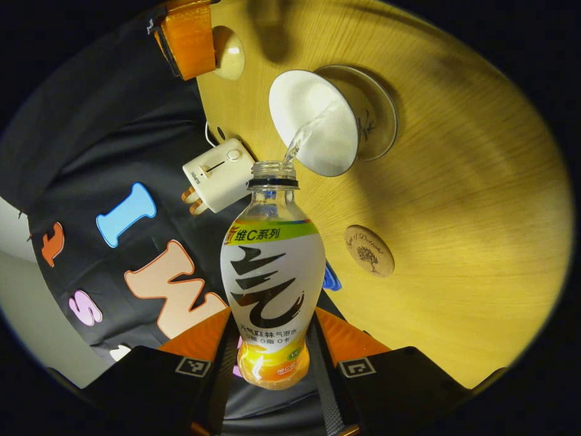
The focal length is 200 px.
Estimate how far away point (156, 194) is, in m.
0.680
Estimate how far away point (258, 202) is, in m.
0.106
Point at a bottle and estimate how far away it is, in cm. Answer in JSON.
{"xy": [273, 249], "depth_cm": 8.9}
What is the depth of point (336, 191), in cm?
27.4
